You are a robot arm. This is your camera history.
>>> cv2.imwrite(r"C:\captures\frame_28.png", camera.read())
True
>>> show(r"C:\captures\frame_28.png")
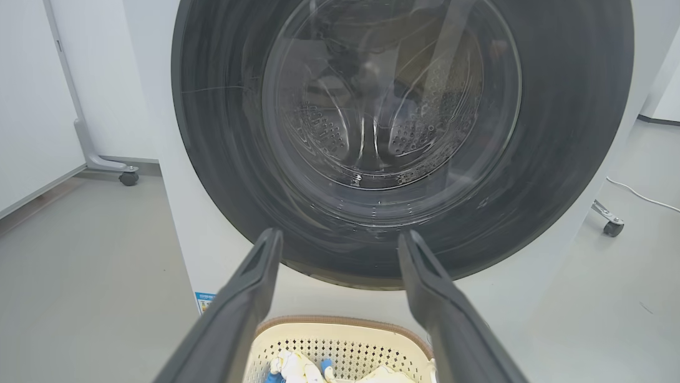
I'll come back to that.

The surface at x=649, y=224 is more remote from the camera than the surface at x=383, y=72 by 714 mm.
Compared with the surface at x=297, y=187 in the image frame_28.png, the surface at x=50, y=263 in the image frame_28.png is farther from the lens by 326 mm.
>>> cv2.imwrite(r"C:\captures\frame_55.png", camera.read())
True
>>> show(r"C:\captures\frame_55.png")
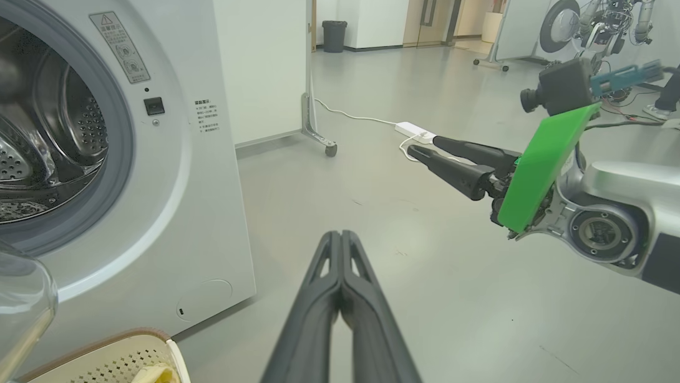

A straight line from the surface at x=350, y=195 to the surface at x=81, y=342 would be 784 mm long.
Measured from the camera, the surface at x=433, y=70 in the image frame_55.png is 2765 mm away.
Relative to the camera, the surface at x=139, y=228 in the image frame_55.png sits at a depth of 441 mm.
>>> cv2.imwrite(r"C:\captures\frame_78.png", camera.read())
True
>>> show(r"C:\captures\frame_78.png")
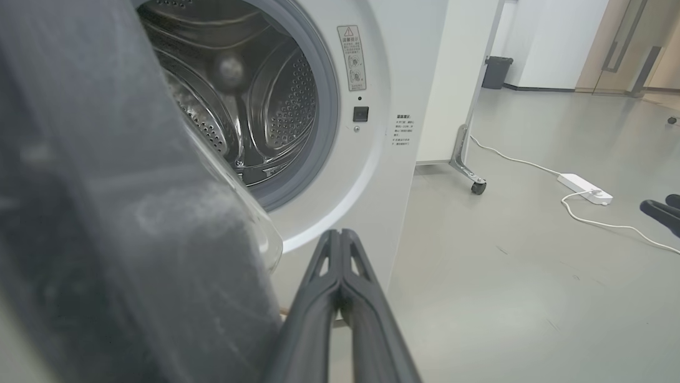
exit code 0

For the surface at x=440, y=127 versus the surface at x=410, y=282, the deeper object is the surface at x=440, y=127.
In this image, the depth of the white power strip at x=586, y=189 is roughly 1270 mm.
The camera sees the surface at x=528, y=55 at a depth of 2948 mm.
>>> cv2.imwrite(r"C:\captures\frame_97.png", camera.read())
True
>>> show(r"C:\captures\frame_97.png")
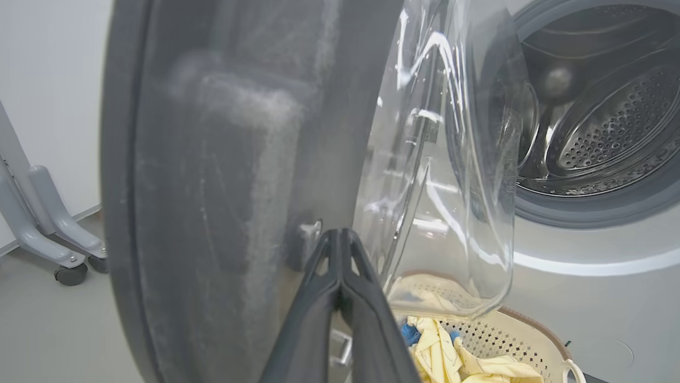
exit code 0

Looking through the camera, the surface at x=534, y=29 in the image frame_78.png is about 2850 mm away.
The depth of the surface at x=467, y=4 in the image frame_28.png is 290 mm.
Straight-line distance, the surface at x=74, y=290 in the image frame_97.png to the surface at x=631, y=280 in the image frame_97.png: 1052 mm.
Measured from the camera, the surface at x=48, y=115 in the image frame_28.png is 889 mm away.
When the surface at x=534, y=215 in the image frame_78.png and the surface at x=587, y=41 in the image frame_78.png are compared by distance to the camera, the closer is the surface at x=534, y=215 in the image frame_78.png.
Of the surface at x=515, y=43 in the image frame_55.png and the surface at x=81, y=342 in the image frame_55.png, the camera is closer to the surface at x=81, y=342 in the image frame_55.png.
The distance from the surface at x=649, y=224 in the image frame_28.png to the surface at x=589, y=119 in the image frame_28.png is 1168 mm.
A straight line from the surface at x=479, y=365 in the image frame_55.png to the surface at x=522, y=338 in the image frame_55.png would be 126 mm long.
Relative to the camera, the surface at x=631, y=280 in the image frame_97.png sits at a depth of 437 mm.
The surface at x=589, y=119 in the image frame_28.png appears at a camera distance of 306 mm.
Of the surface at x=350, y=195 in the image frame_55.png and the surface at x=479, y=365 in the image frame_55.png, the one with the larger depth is the surface at x=350, y=195 in the image frame_55.png.
